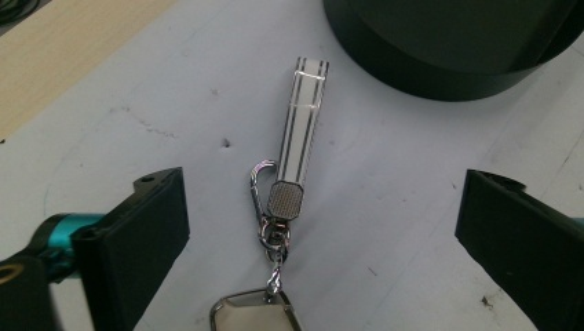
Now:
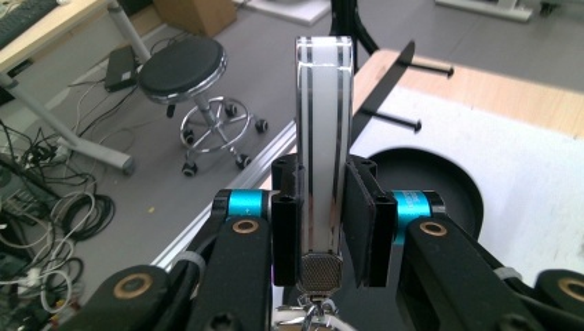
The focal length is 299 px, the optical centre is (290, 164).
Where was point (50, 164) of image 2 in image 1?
out of view
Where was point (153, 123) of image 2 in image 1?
out of view
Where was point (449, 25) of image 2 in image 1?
out of view
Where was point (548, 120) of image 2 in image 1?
out of view
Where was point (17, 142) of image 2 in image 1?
out of view
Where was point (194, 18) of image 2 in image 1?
out of view
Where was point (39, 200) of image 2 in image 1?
out of view
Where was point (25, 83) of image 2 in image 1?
out of view
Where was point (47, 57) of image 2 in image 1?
out of view
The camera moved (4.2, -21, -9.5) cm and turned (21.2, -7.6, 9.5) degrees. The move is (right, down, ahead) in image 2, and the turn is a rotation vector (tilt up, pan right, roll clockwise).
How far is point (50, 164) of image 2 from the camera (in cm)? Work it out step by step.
Same point in image 1: out of view, so can't triangulate
Depth by eye ≈ 144.4 cm
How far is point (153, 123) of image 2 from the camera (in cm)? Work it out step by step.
Same point in image 1: out of view, so can't triangulate
Depth by eye ≈ 151.6 cm
